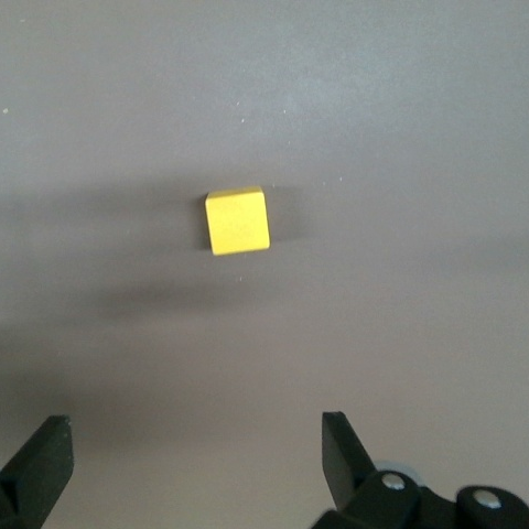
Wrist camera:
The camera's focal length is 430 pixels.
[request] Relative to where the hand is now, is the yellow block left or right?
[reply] right
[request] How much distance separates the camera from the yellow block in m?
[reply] 0.368 meters
